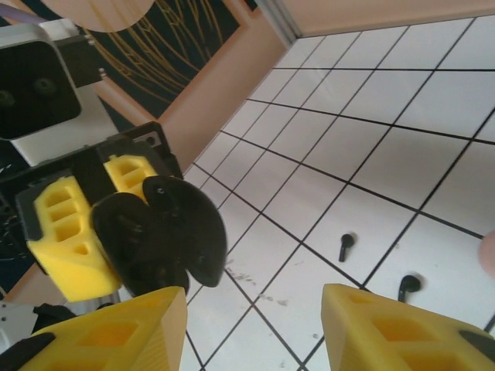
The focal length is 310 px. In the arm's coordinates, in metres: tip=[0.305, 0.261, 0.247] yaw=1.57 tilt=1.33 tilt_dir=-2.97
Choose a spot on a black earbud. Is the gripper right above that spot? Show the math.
Black earbud: pixel (410, 284)
Going straight down, the gripper lands: below the picture
Error right in the picture ≈ 0.020 m
Error up in the picture ≈ 0.099 m
Picture right, in the arm's axes = (cos(yaw), sin(yaw)) = (cos(1.57), sin(1.57)) = (0.001, 1.000)
Picture up, in the arm's axes = (-sin(yaw), cos(yaw)) = (-1.000, 0.001)
Move = error right * picture right + error up * picture up = 0.020 * (0.001, 1.000) + 0.099 * (-1.000, 0.001) = (-0.099, 0.020) m
Goal = tip + move = (0.305, 0.261) + (-0.099, 0.020) = (0.206, 0.281) m
Distance to move = sqrt((-0.099)^2 + 0.020^2) = 0.101 m
Lined up (within 0.02 m)? 0.101 >= 0.02, so no
